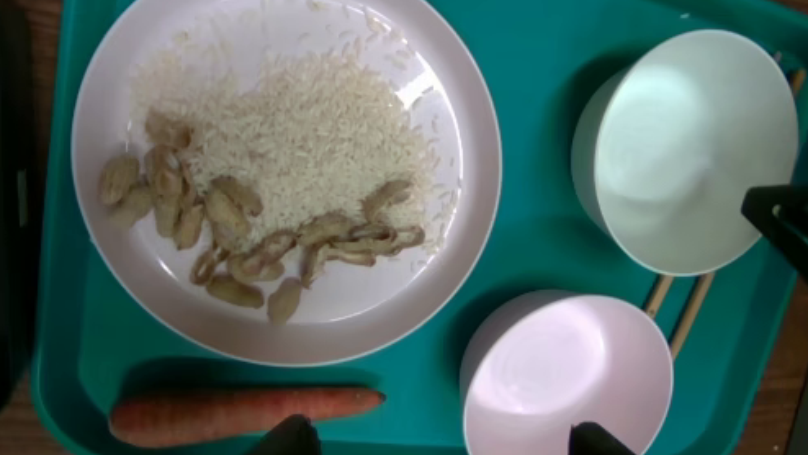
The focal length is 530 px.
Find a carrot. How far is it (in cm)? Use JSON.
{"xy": [161, 418], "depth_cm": 24.6}
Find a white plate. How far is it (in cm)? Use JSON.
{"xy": [231, 5], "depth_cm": 22.6}
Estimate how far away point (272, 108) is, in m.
0.24
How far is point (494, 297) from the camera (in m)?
0.30
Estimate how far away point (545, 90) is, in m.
0.28
